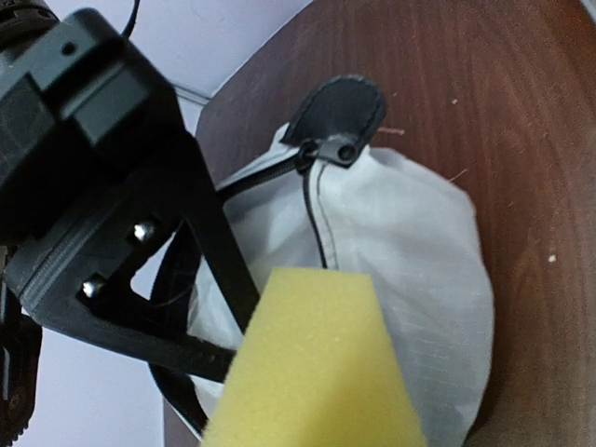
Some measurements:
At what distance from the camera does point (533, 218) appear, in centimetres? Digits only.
14.2
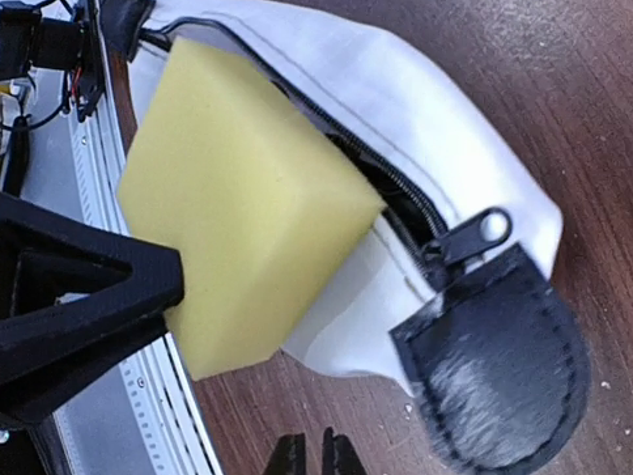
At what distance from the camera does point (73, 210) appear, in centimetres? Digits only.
49.2
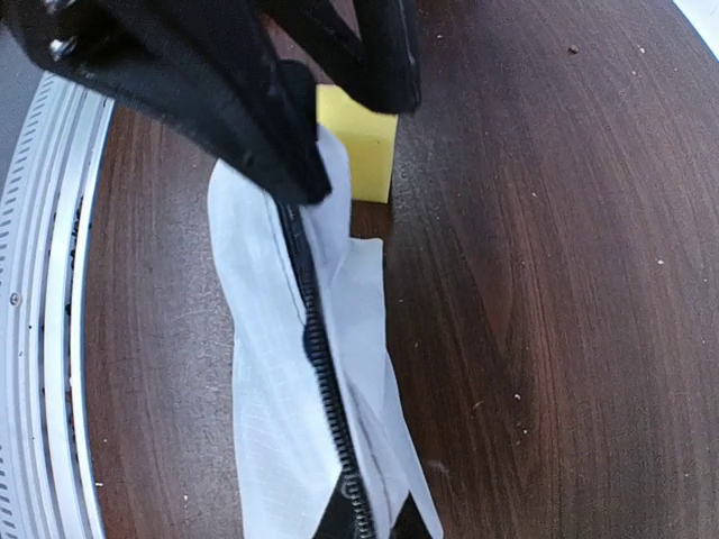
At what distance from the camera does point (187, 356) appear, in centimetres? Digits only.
20.7
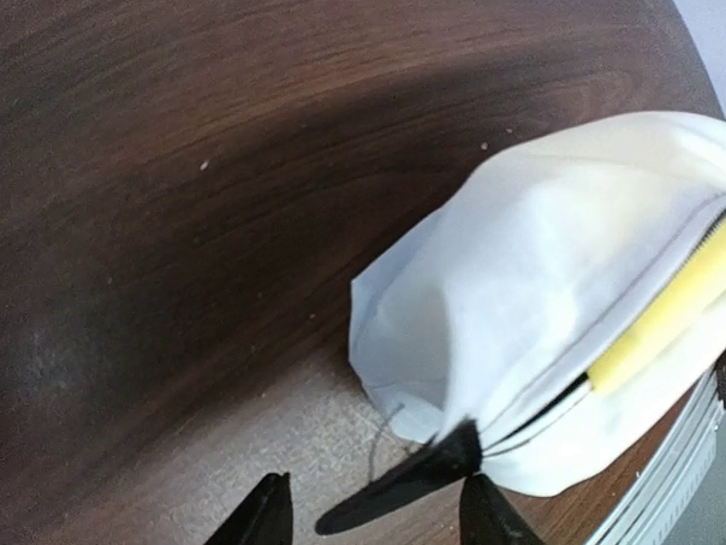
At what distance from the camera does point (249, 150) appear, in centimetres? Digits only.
14.8
